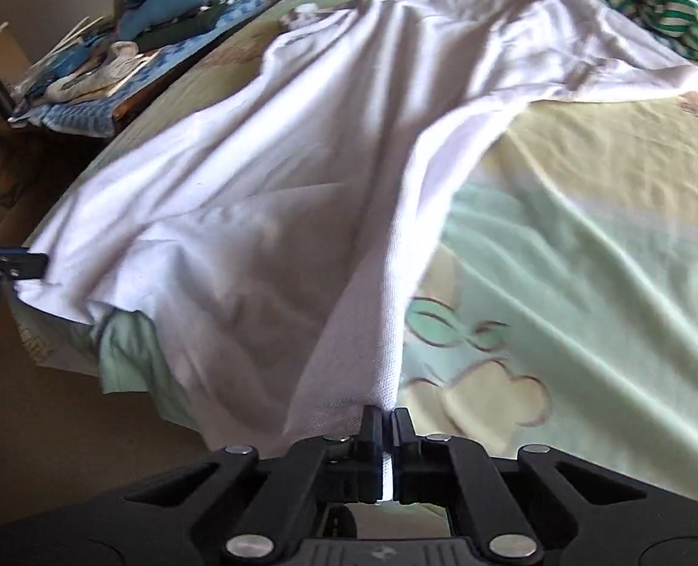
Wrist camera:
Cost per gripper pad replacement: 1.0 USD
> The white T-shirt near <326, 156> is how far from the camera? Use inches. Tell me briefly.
Roughly 13.5 inches from the viewpoint.
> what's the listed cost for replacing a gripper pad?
Replacing a gripper pad costs 1.0 USD.
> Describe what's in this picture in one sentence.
A black gripper pinches the edge of a white garment spread over a patterned bed cover, with more items piled on a blue cloth at the upper left.
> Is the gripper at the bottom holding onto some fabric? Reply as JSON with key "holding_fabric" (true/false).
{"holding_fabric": true}
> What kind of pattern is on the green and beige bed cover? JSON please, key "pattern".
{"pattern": "floral"}
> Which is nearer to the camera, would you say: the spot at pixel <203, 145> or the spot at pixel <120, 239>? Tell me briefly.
Closer: the spot at pixel <120, 239>
